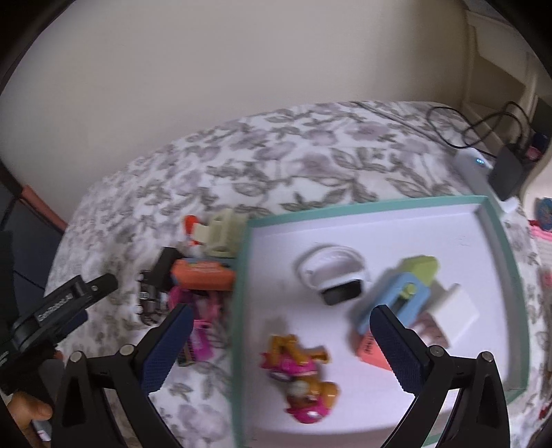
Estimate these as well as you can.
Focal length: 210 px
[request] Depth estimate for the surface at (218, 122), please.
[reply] I'd estimate 43.5 cm.
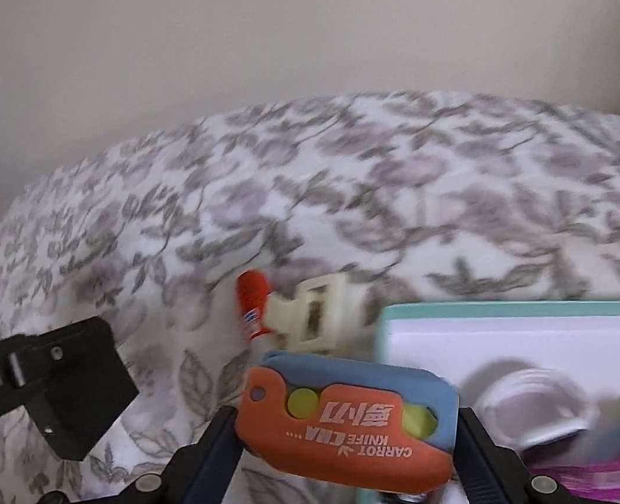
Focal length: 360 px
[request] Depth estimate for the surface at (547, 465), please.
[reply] I'd estimate 13.3 cm.
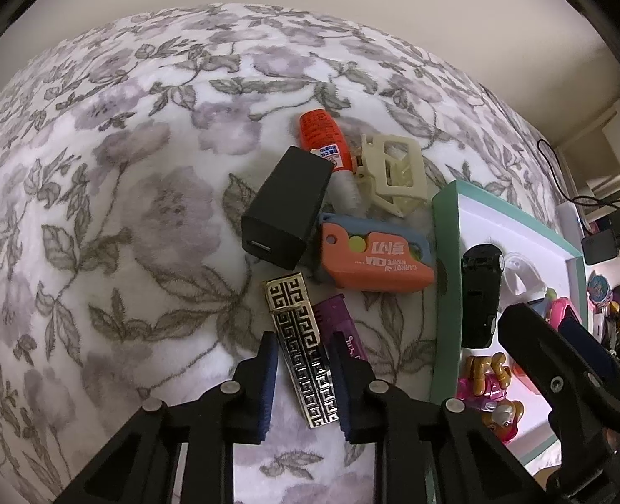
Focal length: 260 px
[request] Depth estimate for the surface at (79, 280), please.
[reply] I'd estimate 11.1 cm.
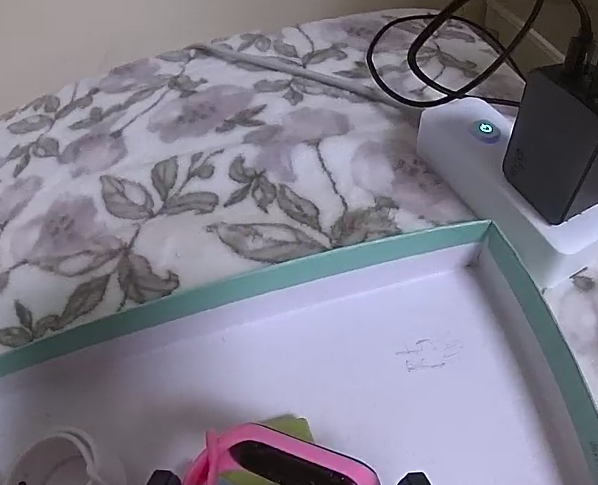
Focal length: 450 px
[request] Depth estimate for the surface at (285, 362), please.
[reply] I'd estimate 18.4 cm.
